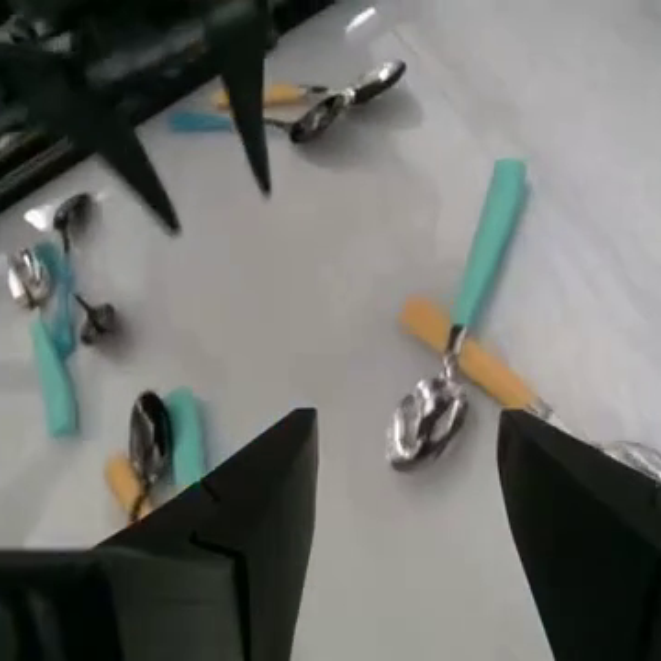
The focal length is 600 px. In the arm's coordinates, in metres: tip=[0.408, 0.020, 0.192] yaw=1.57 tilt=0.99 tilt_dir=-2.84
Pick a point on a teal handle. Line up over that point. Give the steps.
Teal handle: at (507, 182)
Going straight down, the gripper lands at: (558, 592)
Error right in the image ≈ 0.013 m (as if seen from straight overhead; perspective puts the point's pixel left of the landing spot)
Error up in the image ≈ 0.223 m
Image right, in the arm's axes = (cos(yaw), sin(yaw)) = (cos(1.57), sin(1.57)) = (0.001, 1.000)
Image up, in the arm's axes = (-sin(yaw), cos(yaw)) = (-1.000, 0.001)
Move = error right × image right + error up × image up = 0.013 × (0.001, 1.000) + 0.223 × (-1.000, 0.001) = (-0.223, 0.013) m
New position = tip + move = (0.408, 0.020) + (-0.223, 0.013) = (0.185, 0.033) m
Distance to move = √((-0.223)² + 0.013²) = 0.223 m
Lined up to begin with (within 0.02 m)? 0.223 ≥ 0.02, so no
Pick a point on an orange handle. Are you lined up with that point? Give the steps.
Orange handle: at (423, 314)
Going straight down, the gripper lands at: (558, 592)
Error right in the image ≈ -0.046 m
Error up in the image ≈ 0.146 m
Image right, in the arm's axes = (cos(yaw), sin(yaw)) = (cos(1.57), sin(1.57)) = (0.001, 1.000)
Image up, in the arm's axes = (-sin(yaw), cos(yaw)) = (-1.000, 0.001)
Move = error right × image right + error up × image up = -0.046 × (0.001, 1.000) + 0.146 × (-1.000, 0.001) = (-0.146, -0.046) m
New position = tip + move = (0.408, 0.020) + (-0.146, -0.046) = (0.262, -0.026) m
Distance to move = √((-0.146)² + (-0.046)²) = 0.153 m
Lined up (within 0.02 m)? 0.153 ≥ 0.02, so no
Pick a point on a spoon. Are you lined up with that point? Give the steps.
Spoon: at (430, 412)
Going straight down, the gripper lands at: (558, 592)
Error right in the image ≈ -0.044 m
Error up in the image ≈ 0.083 m
Image right, in the arm's axes = (cos(yaw), sin(yaw)) = (cos(1.57), sin(1.57)) = (0.001, 1.000)
Image up, in the arm's axes = (-sin(yaw), cos(yaw)) = (-1.000, 0.001)
Move = error right × image right + error up × image up = -0.044 × (0.001, 1.000) + 0.083 × (-1.000, 0.001) = (-0.083, -0.044) m
New position = tip + move = (0.408, 0.020) + (-0.083, -0.044) = (0.325, -0.024) m
Distance to move = √((-0.083)² + (-0.044)²) = 0.094 m
Lined up (within 0.02 m)? 0.094 ≥ 0.02, so no
